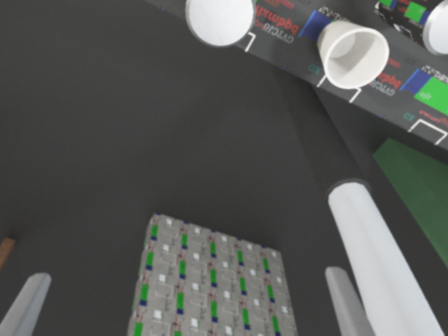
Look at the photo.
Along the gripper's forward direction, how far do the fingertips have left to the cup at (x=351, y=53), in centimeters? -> 38.8 cm.
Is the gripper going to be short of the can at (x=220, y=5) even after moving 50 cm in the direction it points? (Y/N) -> N.
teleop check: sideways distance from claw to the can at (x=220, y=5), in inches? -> Right: 0.7 in.
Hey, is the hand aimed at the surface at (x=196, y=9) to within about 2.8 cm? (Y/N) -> Y.
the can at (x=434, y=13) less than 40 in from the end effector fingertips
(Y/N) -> Y.
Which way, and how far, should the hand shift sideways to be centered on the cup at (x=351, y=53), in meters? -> Right: 0.208 m.
